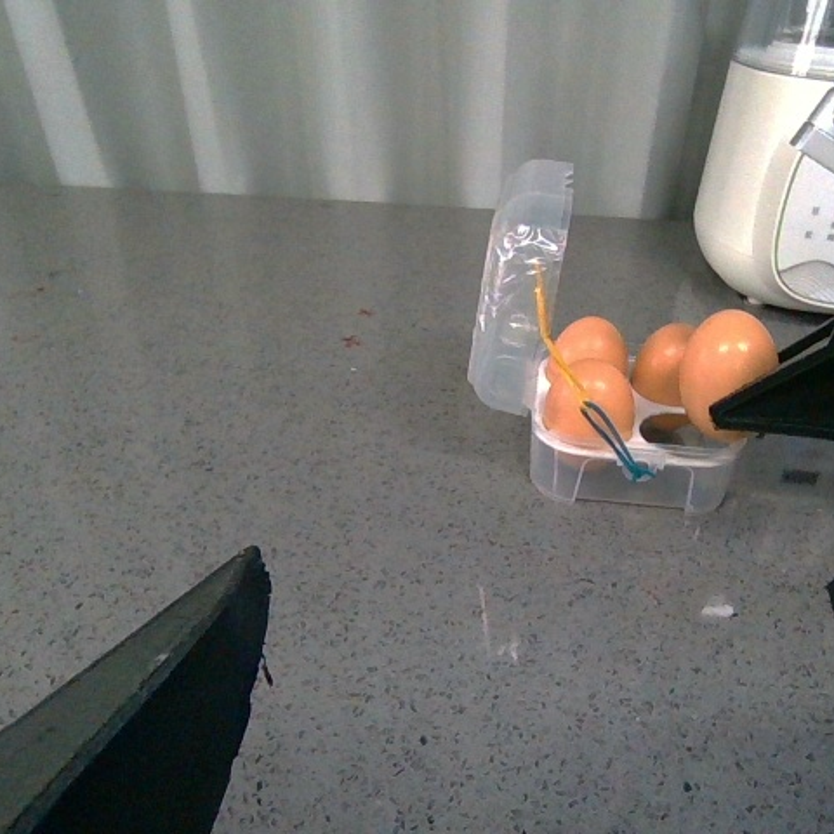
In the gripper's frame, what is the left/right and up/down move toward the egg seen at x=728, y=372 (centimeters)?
Right 9.2 centimeters, down 5.6 centimeters

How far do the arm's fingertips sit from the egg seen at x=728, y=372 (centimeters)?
Approx. 21.5 centimeters

